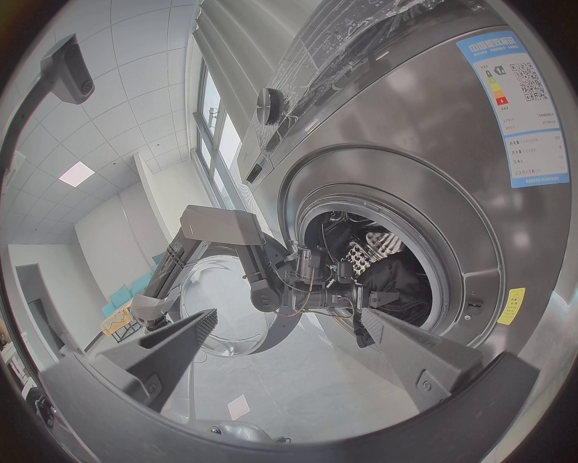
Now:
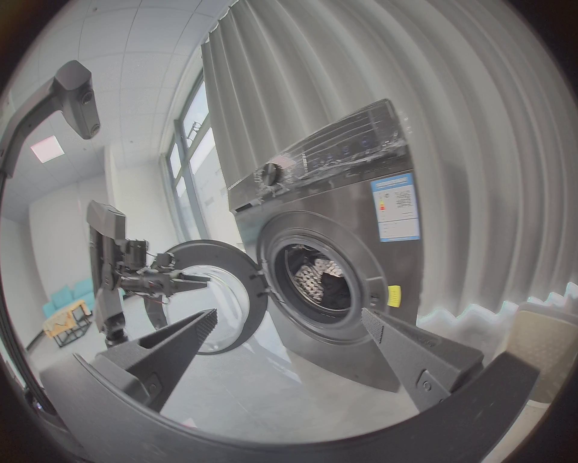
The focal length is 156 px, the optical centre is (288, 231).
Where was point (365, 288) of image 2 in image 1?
[461, 290]
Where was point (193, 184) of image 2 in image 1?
[227, 172]
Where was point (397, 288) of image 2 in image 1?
[522, 292]
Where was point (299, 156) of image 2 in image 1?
[299, 54]
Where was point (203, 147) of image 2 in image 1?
[226, 131]
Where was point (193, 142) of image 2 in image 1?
[215, 129]
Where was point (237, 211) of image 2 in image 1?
[250, 182]
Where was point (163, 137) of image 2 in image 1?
[188, 132]
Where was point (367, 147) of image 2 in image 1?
out of view
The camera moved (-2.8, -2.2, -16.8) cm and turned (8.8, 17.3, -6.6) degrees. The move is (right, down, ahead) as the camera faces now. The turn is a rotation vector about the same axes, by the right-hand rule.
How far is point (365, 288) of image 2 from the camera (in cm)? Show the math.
In image 1: (461, 290)
Lens distortion: too large to triangulate
Estimated depth ≈ 31.9 cm
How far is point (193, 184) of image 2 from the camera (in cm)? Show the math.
In image 1: (227, 172)
Lens distortion: too large to triangulate
Estimated depth ≈ 243.0 cm
